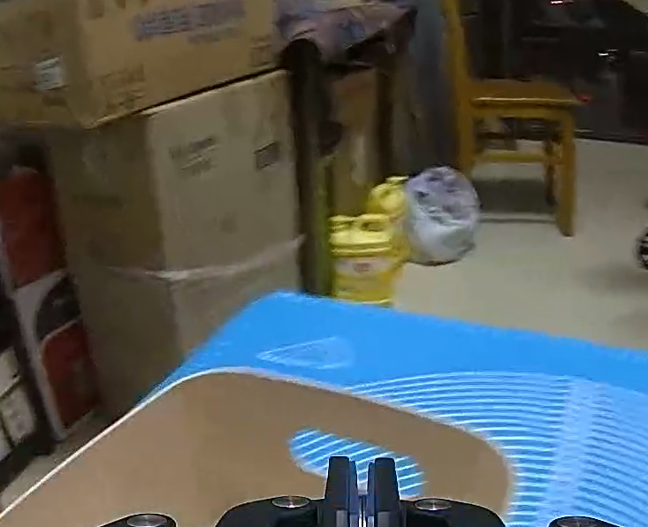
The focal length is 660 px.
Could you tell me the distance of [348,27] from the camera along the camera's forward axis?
1.328 metres

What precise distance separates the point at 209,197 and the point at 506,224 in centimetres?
131.4

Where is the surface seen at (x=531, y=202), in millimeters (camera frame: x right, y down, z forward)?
(742, -229, 2296)

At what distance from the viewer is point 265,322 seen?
2.187ft

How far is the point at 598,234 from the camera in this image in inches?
79.04

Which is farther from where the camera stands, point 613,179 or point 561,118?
point 613,179

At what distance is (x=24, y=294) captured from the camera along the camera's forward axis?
3.603ft

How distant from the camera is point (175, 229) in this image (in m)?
1.020

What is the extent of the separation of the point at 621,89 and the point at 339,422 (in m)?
3.007

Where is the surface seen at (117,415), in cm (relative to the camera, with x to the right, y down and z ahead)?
(-41.8, 29.7, 126.0)

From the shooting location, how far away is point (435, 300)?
1668 mm

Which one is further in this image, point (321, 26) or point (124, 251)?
point (321, 26)

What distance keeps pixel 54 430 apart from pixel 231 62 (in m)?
0.767

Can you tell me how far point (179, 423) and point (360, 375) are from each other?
232mm

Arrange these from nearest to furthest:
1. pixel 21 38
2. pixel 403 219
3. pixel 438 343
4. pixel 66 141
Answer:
pixel 438 343
pixel 21 38
pixel 66 141
pixel 403 219

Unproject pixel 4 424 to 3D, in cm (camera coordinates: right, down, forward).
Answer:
(-59.3, 28.4, 109.5)

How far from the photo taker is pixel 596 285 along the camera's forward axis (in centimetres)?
169.0

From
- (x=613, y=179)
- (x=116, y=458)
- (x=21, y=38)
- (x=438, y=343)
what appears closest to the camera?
(x=116, y=458)

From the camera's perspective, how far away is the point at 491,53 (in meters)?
2.957

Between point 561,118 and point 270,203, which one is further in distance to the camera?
point 561,118

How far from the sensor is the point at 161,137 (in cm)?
95.3

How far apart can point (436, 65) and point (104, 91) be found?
1.651 metres

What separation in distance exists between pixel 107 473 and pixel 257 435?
93mm
